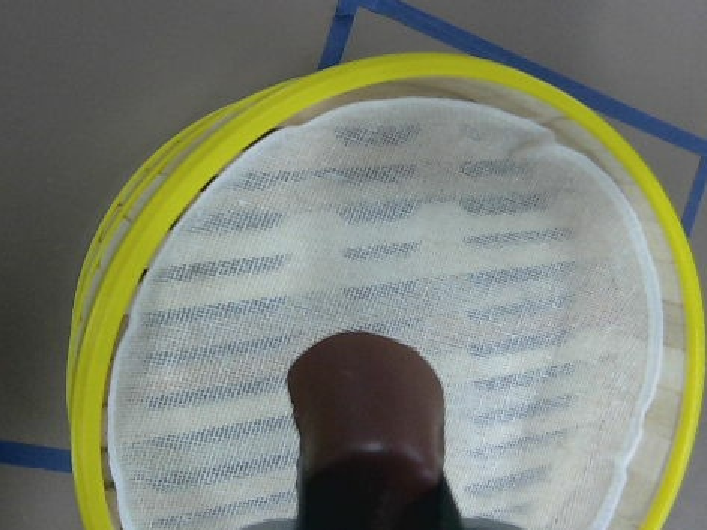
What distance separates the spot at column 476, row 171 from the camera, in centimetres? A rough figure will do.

Depth: 26 centimetres.

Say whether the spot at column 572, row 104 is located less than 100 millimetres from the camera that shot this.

No.

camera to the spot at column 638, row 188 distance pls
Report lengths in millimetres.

Its depth is about 248 millimetres.

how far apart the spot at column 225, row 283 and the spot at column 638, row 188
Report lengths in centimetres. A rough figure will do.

The distance is about 15 centimetres.

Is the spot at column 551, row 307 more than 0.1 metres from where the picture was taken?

Yes.

